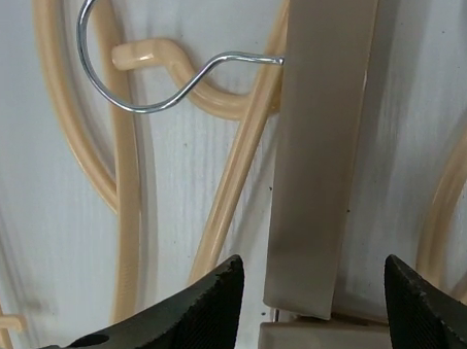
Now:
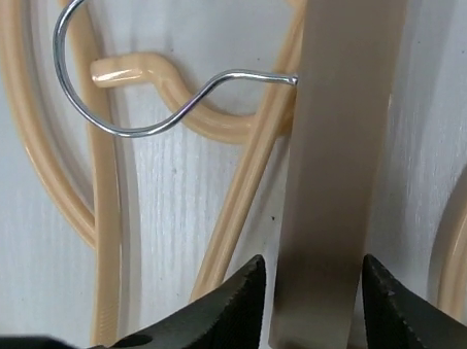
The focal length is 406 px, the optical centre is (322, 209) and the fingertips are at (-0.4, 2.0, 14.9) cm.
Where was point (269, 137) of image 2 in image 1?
[261, 114]
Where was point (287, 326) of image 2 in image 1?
[278, 288]
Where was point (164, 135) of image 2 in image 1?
[175, 112]
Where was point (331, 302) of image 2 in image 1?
[317, 268]
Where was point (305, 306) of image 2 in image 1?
[294, 271]
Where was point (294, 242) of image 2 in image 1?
[282, 219]
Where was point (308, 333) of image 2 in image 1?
[297, 294]
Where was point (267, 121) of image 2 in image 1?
[260, 99]
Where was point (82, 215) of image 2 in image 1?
[108, 185]
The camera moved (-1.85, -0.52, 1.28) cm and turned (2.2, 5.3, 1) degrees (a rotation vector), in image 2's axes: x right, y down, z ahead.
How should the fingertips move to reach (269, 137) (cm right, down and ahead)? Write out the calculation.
Match in image 1: (261, 114)
Lens distortion: small
With the camera's turn undone = (261, 114) rotated by (-2.2, -5.3, -1) degrees = (221, 130)
Disparity in x = 221 - 269 = -48 px
Pixels from centre = 221 - 322 = -101 px
Depth = (focal length * move right - pixels from centre * move ahead) / disparity = (406 * (-1.85) - (-101) * 1.28) / (-48) = (-751.1 - (-129.28)) / (-48) = -621.82 / (-48) = 13.0 cm
Right of the camera = (x - centre x) * depth / focal length = (269 - 322) * 13.0 / 406 = -1.7 cm
Down from the camera = (y - centre y) * depth / focal length = (137 - 209) * 13.0 / 406 = -2.3 cm
Offset = (right, down, depth) - fingertips = (-1.7, -2.3, 13.0) - (-0.4, 2.0, 14.9) = (-1.3, -4.3, -1.9) cm
Between the fingers? no
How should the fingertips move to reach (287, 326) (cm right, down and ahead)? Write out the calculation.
Match in image 1: (278, 288)
Lens distortion: small
With the camera's turn undone = (278, 288) rotated by (-2.2, -5.3, -1) degrees = (241, 307)
Disparity in x = 241 - 287 = -46 px
Pixels from centre = 241 - 322 = -81 px
Depth = (focal length * move right - pixels from centre * move ahead) / disparity = (406 * (-1.85) - (-81) * 1.28) / (-46) = (-751.1 - (-103.68)) / (-46) = -647.42 / (-46) = 14.1 cm
Right of the camera = (x - centre x) * depth / focal length = (287 - 322) * 14.1 / 406 = -1.2 cm
Down from the camera = (y - centre y) * depth / focal length = (326 - 209) * 14.1 / 406 = 4.1 cm
Offset = (right, down, depth) - fingertips = (-1.2, 4.1, 14.1) - (-0.4, 2.0, 14.9) = (-0.8, 2.1, -0.8) cm
Between the fingers? yes
